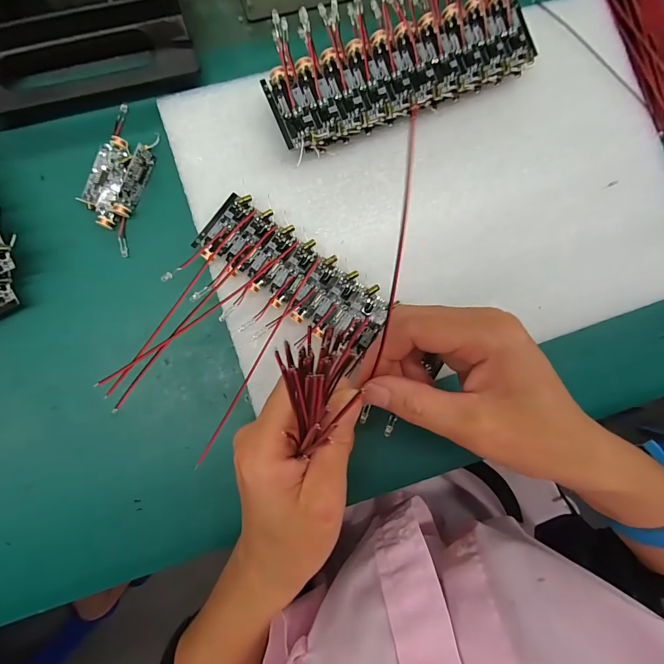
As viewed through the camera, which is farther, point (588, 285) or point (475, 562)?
point (588, 285)

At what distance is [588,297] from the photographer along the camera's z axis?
24.4 cm

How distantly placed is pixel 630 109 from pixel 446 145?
137 mm

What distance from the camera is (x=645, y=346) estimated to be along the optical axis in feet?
0.853

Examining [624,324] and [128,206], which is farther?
[624,324]

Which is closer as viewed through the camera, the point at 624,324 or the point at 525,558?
the point at 525,558

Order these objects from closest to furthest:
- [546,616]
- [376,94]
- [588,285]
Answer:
[546,616]
[376,94]
[588,285]

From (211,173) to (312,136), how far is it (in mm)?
66

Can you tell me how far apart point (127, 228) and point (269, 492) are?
0.176m

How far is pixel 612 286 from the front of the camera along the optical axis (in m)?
0.245

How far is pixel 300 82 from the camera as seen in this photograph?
19.8 cm

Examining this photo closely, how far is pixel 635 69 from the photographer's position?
25.3cm

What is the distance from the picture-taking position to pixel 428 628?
0.182 meters

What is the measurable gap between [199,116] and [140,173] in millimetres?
51

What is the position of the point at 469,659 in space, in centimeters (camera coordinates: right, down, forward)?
(6.2, 14.7, 17.8)

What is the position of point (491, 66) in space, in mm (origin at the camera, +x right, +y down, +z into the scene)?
(96, -161, 213)

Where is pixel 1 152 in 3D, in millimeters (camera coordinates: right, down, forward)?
(-194, -106, 202)

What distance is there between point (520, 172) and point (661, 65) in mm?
136

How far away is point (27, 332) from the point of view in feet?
0.689

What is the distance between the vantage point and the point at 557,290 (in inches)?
9.52

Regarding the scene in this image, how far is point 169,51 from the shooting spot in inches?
8.24

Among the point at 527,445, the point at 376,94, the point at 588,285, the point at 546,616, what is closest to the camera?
the point at 527,445

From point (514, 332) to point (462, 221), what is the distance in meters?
0.114
